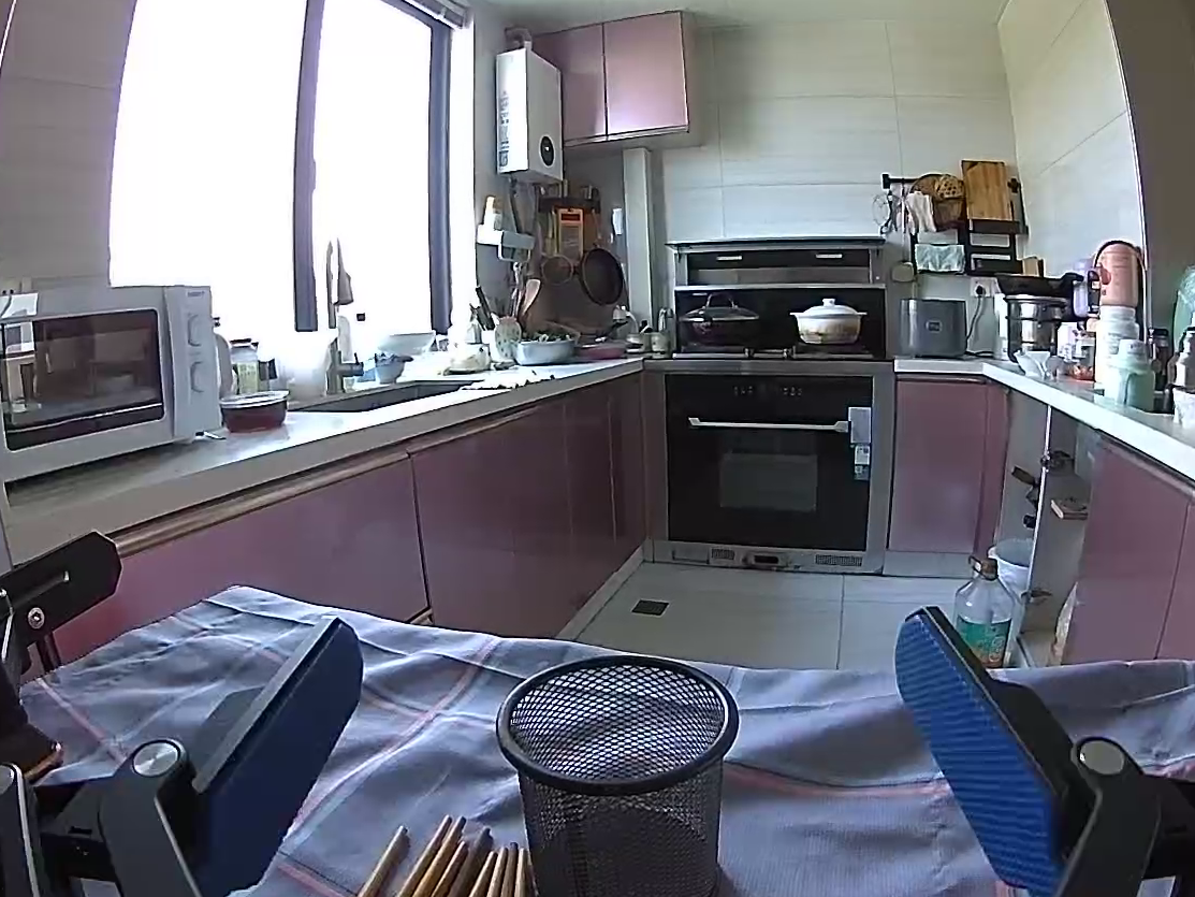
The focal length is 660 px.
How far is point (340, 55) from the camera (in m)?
1.744
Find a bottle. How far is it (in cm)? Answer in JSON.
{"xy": [982, 604], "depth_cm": 151.1}
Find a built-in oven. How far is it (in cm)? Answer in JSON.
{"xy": [773, 448], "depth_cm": 236.3}
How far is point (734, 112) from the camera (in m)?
2.696
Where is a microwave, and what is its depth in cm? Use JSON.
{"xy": [87, 371], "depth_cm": 70.3}
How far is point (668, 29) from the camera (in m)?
2.446
